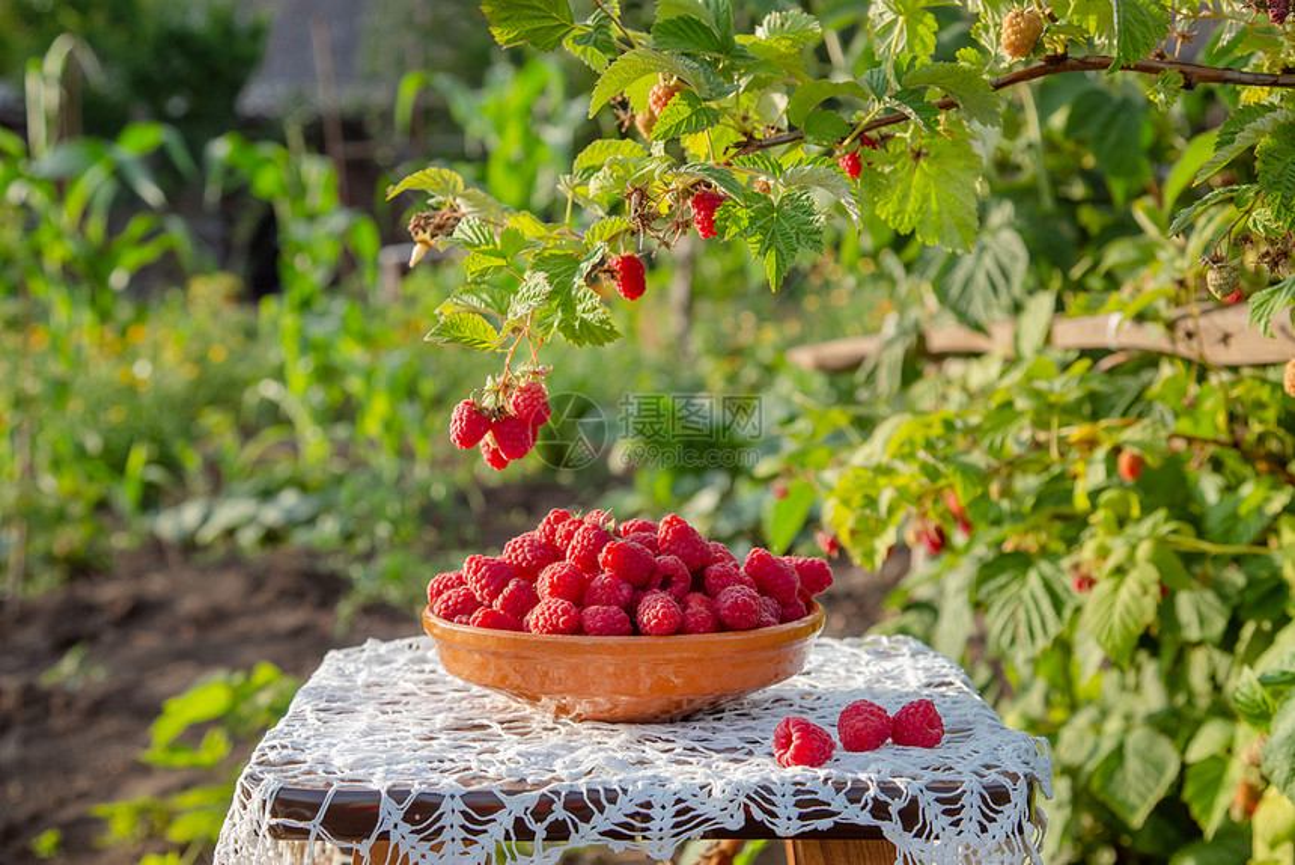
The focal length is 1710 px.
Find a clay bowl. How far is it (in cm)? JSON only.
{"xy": [625, 666], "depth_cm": 68.4}
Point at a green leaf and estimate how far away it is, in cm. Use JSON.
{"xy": [987, 273], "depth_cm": 106.8}
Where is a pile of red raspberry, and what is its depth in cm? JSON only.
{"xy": [627, 582], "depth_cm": 70.9}
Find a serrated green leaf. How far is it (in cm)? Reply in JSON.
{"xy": [643, 68], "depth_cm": 62.9}
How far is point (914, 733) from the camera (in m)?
0.680
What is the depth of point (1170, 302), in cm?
94.8
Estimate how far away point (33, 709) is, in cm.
152.9
